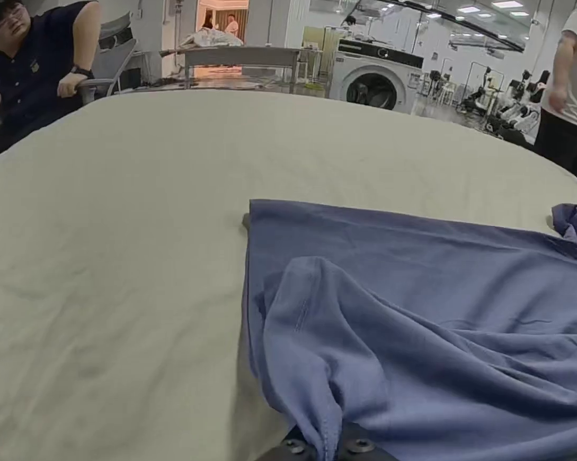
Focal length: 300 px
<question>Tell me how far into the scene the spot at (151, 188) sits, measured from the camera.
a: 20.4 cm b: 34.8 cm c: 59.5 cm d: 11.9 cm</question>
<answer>b: 34.8 cm</answer>
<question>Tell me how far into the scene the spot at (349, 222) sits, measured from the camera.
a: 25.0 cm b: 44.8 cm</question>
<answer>a: 25.0 cm</answer>
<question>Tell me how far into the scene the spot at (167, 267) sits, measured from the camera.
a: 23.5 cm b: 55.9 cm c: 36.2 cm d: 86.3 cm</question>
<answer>a: 23.5 cm</answer>
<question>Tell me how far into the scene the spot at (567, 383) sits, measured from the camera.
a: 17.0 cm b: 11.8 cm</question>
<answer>b: 11.8 cm</answer>
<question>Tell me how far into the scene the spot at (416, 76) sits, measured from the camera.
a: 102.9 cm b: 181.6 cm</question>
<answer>b: 181.6 cm</answer>
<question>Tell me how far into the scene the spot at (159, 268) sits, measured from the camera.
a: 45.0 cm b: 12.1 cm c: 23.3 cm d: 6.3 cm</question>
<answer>c: 23.3 cm</answer>
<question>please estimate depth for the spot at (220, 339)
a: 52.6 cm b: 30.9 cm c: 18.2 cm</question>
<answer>c: 18.2 cm</answer>
